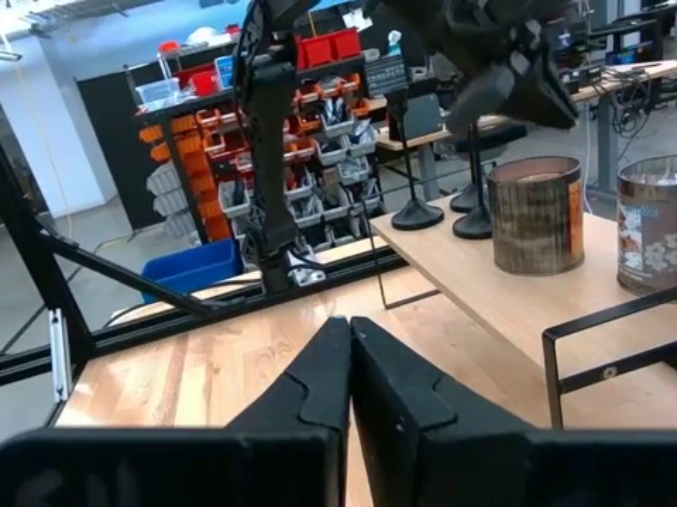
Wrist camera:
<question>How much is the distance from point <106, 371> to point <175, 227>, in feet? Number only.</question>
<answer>7.3</answer>
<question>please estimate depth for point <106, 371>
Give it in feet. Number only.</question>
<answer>2.4</answer>
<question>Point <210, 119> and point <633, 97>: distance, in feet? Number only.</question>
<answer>8.6</answer>
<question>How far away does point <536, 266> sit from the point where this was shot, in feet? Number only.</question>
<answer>1.4</answer>
